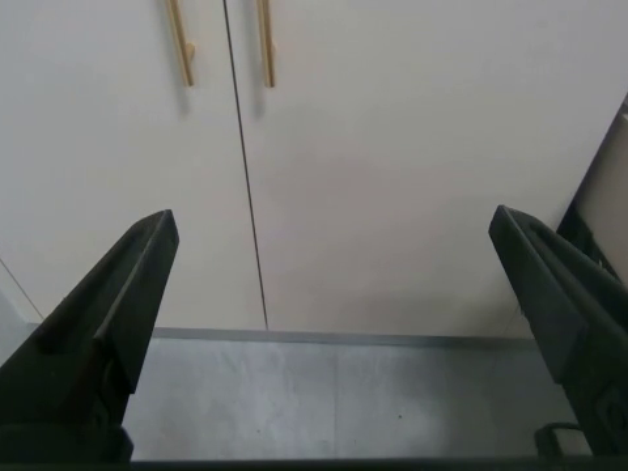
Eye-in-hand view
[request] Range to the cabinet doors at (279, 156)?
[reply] 49.9 cm.
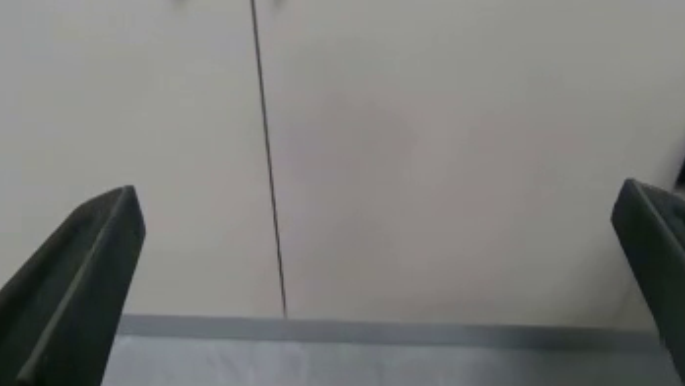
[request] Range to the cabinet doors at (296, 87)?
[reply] 58.8 cm.
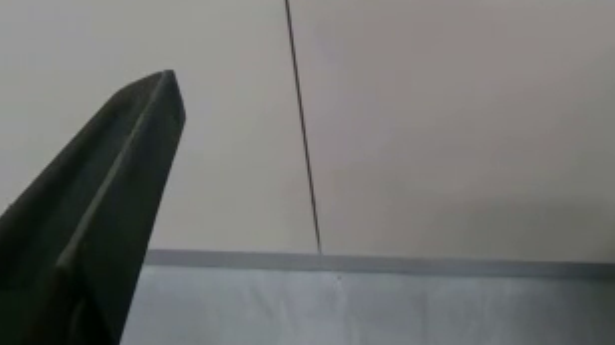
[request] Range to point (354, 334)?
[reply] 81.5 cm.
